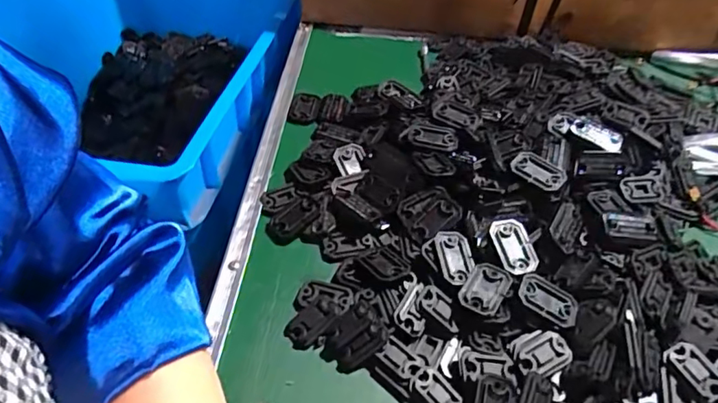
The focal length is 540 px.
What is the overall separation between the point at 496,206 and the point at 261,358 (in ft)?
0.674

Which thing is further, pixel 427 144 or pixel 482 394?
pixel 427 144

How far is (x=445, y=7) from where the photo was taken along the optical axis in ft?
1.960

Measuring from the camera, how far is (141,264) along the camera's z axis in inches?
11.94

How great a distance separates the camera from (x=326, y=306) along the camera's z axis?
370 mm

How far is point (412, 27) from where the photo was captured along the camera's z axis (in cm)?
62.2

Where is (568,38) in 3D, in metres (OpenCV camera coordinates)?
(0.240, -0.187, 0.621)

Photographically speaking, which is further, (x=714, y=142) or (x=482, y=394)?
(x=714, y=142)

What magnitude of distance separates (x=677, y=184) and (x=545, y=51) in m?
0.184

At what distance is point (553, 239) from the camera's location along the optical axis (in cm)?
39.8

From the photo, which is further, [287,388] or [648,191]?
[648,191]

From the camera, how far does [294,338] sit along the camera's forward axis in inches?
14.32

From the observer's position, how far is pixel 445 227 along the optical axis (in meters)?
0.404

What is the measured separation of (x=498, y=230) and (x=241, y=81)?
34.0 cm

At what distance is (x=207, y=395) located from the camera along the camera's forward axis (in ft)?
0.912

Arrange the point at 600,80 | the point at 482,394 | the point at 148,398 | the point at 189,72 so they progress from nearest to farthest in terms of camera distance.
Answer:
the point at 148,398 < the point at 482,394 < the point at 600,80 < the point at 189,72

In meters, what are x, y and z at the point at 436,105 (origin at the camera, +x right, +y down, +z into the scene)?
(0.071, -0.087, 0.493)

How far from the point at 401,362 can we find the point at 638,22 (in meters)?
0.482

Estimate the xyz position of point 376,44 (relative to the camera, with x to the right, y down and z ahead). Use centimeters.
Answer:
(2.0, -18.2, 63.0)

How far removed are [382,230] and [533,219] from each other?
0.379ft

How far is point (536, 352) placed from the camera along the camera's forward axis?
1.155 feet

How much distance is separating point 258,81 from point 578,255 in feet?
1.353

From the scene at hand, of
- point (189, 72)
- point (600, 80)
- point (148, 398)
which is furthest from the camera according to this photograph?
point (189, 72)
